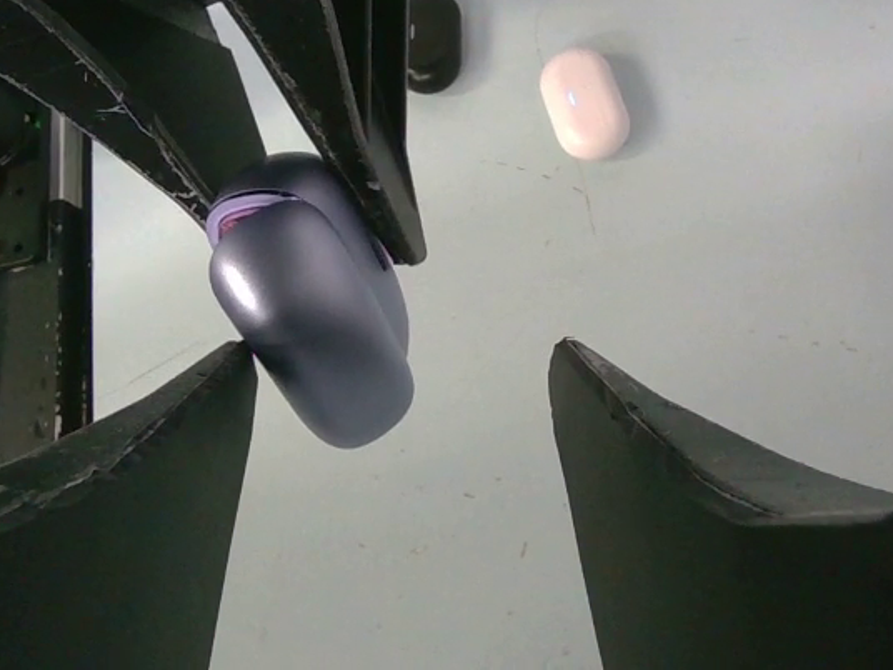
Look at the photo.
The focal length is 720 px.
To center on the earbud seen at (x=304, y=282), the arm must translate left.
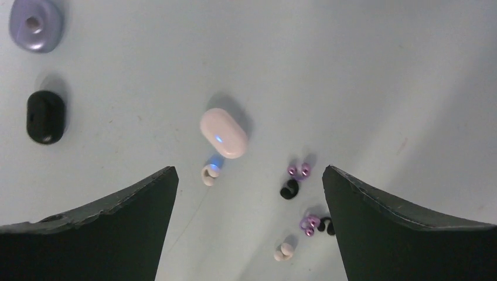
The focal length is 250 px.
To center on the white charging case seen at (x=223, y=132), the arm must translate left.
